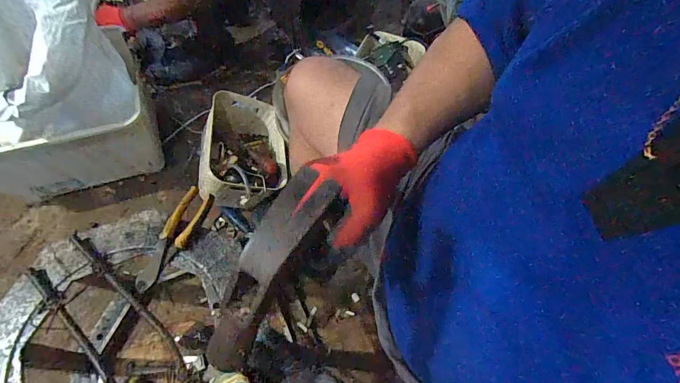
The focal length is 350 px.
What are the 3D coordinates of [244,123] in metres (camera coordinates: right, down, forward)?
(-0.272, -0.193, 1.010)

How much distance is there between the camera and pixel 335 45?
55.31 inches

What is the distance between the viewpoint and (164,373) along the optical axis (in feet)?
2.536

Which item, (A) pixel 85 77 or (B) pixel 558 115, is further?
(A) pixel 85 77

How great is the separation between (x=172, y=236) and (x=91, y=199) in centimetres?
56.8

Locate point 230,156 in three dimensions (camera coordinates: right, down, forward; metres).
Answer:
(-0.273, -0.088, 0.883)

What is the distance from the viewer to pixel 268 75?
124.4 cm

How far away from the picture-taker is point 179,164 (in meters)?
1.036

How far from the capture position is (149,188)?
99.6 centimetres

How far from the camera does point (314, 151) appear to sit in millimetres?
593

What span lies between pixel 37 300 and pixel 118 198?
50.7cm

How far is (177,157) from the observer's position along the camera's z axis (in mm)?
1031

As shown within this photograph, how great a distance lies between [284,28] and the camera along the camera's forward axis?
1223 millimetres

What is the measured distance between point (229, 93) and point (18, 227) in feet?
2.109

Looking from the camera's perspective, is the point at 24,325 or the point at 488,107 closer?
the point at 488,107

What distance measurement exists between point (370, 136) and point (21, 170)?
911 mm

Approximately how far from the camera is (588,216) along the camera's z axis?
329mm

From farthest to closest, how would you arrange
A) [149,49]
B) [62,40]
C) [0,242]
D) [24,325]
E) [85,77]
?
[149,49]
[0,242]
[85,77]
[62,40]
[24,325]

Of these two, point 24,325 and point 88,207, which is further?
point 88,207

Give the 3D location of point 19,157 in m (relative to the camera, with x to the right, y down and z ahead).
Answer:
(-0.721, -0.077, 0.793)

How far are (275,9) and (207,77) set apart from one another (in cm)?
32.1

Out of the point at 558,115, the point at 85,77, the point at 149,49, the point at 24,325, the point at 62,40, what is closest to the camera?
the point at 558,115

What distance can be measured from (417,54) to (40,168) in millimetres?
1077
